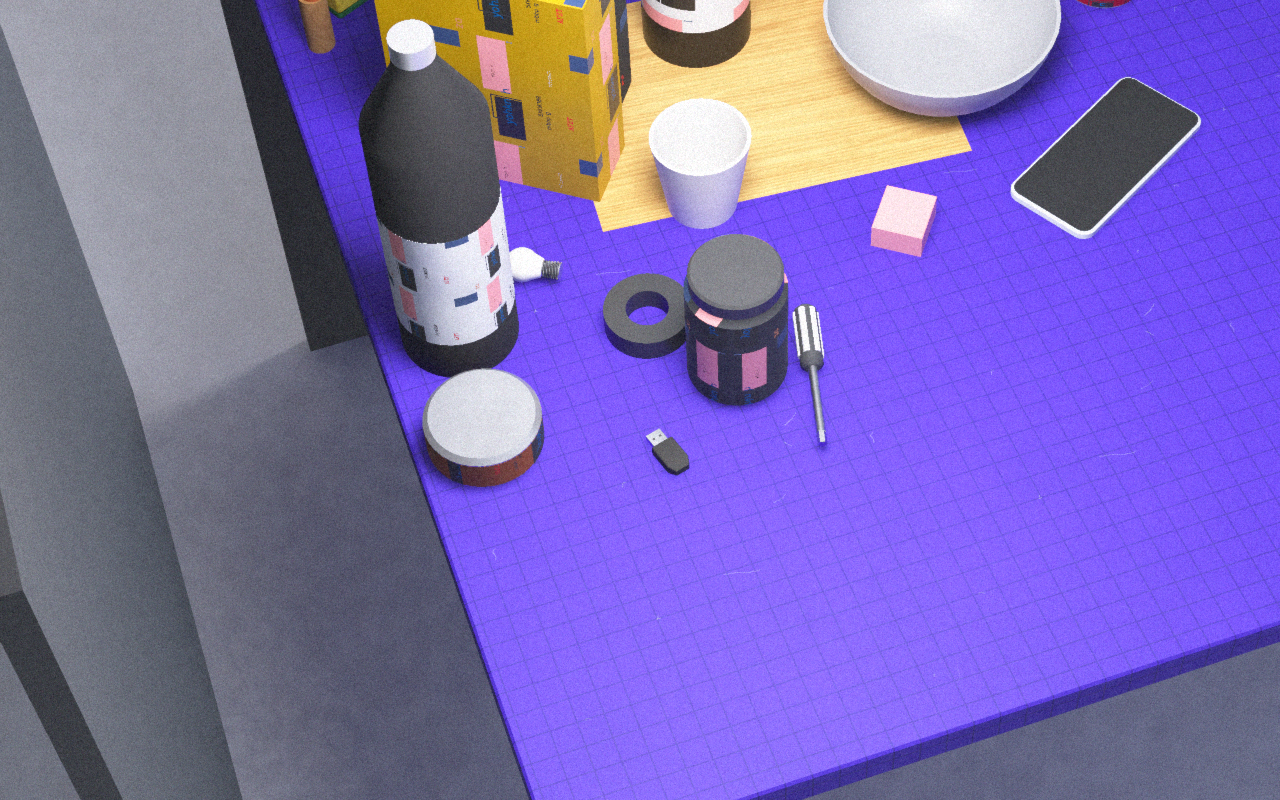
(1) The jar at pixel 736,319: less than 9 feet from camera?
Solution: yes
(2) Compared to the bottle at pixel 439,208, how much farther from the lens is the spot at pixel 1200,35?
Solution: 1.1 feet
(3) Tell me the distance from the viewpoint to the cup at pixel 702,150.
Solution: 6.2 feet
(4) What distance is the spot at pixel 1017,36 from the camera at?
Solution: 6.4 feet
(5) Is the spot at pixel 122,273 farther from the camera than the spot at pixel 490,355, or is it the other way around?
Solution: the spot at pixel 122,273
